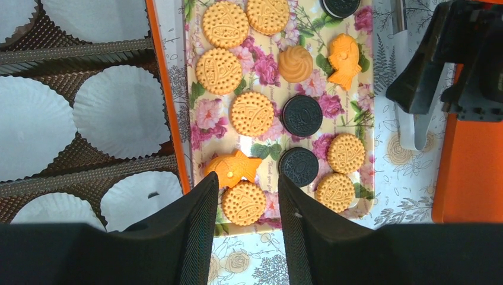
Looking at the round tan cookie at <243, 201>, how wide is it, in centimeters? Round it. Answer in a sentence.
Measured across, the round tan cookie at <243, 201> comes to 5 centimeters.
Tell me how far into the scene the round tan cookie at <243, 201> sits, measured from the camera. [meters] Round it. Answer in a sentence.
From where the picture was taken, the round tan cookie at <243, 201> is about 0.28 meters away.
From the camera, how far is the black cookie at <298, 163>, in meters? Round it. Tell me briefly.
The black cookie at <298, 163> sits 0.29 meters from the camera.
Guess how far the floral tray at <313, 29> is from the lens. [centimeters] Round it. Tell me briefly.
The floral tray at <313, 29> sits 29 centimeters from the camera.
